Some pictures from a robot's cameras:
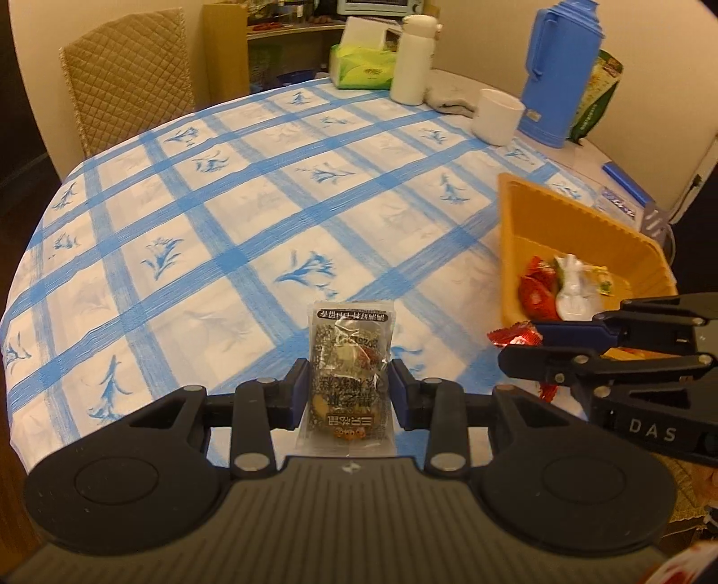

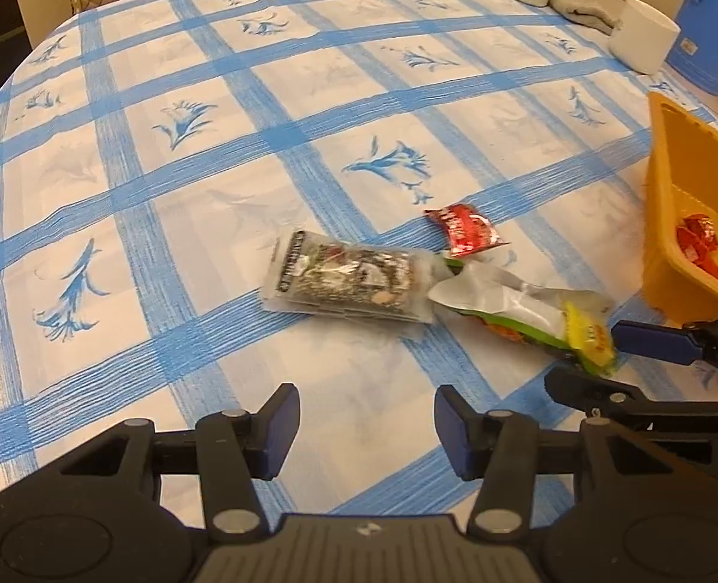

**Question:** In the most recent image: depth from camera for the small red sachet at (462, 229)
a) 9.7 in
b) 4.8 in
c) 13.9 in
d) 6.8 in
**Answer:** a

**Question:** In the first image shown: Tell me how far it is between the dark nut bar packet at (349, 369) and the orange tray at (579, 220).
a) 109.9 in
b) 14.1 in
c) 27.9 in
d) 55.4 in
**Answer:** b

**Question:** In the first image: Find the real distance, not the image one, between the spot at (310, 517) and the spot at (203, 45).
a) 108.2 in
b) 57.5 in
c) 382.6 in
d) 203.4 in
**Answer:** b

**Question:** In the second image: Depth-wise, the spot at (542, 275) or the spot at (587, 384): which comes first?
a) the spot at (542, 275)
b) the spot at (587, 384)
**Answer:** b

